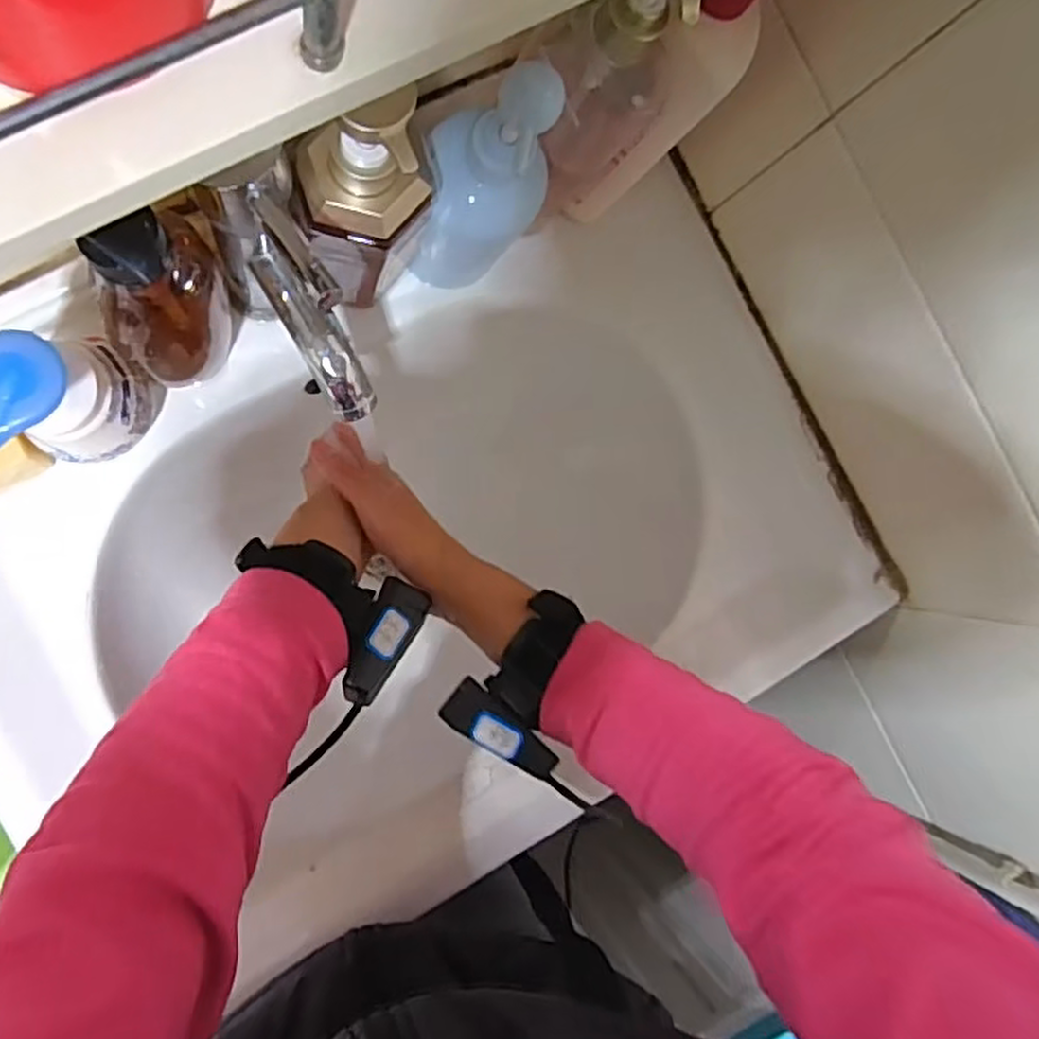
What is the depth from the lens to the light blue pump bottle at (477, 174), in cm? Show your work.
Opposite edges: (518, 60), (472, 284)
True span across the view ≈ 13.3 cm
Span in the image = √((518 - 472)² + (284 - 60)²) = 229 px
Focal length ≈ 750 px
Depth = focal length × true span / span in the image = 750 × 13.3 / 229 = 43.6 cm
